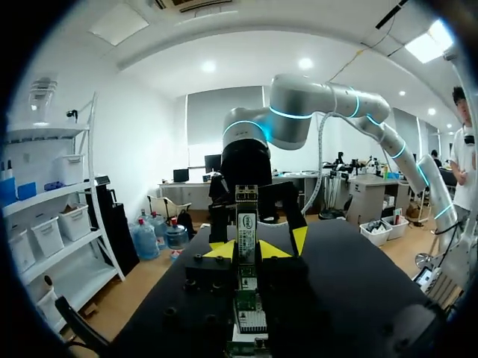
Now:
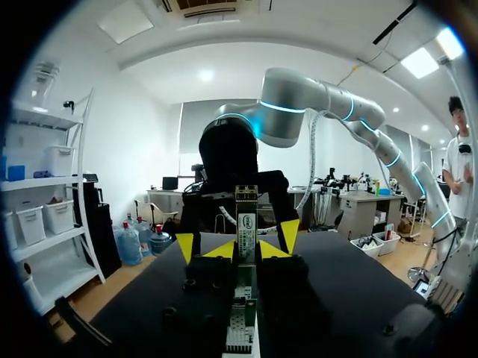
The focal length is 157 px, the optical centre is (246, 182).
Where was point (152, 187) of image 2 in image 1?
[163, 181]
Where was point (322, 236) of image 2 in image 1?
[331, 225]
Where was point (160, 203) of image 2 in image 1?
[173, 196]
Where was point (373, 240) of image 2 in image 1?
[381, 224]
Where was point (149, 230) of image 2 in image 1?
[164, 224]
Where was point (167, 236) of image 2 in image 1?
[182, 228]
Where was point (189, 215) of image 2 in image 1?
[219, 226]
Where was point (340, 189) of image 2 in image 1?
[349, 173]
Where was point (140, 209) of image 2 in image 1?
[154, 204]
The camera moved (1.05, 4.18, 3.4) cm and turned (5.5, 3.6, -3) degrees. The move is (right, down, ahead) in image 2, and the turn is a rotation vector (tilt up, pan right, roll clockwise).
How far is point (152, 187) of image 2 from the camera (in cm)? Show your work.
Match in image 1: (163, 181)
Lens distortion: too large to triangulate
Estimated depth ≈ 252.4 cm
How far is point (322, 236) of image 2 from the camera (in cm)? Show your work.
Match in image 1: (331, 225)
Lens distortion: too large to triangulate
Estimated depth ≈ 59.1 cm
